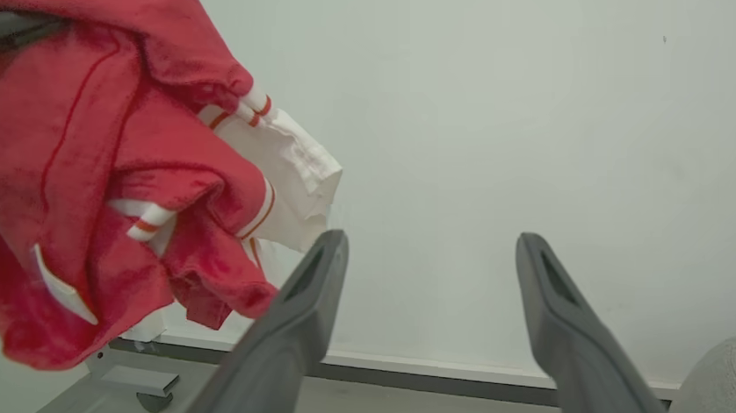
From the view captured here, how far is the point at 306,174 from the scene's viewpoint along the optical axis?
0.229m

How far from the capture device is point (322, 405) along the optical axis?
0.842m

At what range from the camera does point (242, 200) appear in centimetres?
19.7

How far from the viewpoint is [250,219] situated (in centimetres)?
20.3

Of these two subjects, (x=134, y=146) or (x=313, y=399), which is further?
(x=313, y=399)

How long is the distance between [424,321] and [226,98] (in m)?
0.634

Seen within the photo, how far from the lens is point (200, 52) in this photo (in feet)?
0.638

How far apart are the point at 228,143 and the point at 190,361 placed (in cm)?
94.8

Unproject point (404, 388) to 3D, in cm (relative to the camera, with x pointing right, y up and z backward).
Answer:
(7.1, -36.1, -83.4)

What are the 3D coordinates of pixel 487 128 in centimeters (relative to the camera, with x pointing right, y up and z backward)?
(16.9, 11.2, -60.1)

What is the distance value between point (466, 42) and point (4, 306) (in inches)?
21.36

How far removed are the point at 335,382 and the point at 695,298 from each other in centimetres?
68.0

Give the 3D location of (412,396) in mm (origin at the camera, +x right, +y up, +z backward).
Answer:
(84, -369, -814)

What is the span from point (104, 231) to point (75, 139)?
0.036 meters

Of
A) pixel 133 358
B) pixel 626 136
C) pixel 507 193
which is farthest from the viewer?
pixel 133 358

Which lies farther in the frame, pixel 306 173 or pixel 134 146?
pixel 306 173

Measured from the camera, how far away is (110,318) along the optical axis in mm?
187

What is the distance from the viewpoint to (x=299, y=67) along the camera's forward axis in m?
0.691

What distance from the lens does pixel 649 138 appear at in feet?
1.689

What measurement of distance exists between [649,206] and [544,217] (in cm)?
14.5

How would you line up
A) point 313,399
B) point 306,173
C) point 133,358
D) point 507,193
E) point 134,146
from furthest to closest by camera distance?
point 133,358
point 313,399
point 507,193
point 306,173
point 134,146

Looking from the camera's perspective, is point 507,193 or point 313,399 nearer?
point 507,193

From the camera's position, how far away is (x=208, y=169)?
19.1 cm
